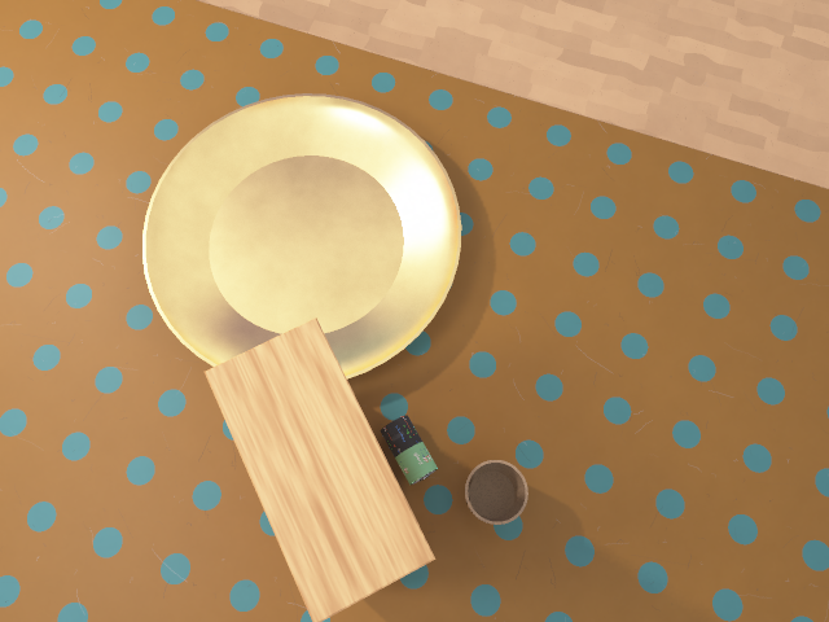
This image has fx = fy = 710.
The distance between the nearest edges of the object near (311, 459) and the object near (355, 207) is 0.008 metres.
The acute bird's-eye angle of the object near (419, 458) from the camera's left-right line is 60°.
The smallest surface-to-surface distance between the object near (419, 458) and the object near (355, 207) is 0.045 metres.
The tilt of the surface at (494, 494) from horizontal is 0°.
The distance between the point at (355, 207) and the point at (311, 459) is 0.335 metres.
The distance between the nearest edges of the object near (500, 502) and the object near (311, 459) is 0.042 metres.
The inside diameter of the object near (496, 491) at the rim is 0.044 metres.
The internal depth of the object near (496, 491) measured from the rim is 0.034 metres.
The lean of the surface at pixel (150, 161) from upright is 90°.
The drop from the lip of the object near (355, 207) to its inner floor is 0.025 metres.
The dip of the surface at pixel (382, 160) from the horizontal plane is 23°.
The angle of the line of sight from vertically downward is 18°.
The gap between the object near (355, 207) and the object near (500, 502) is 0.111 metres.
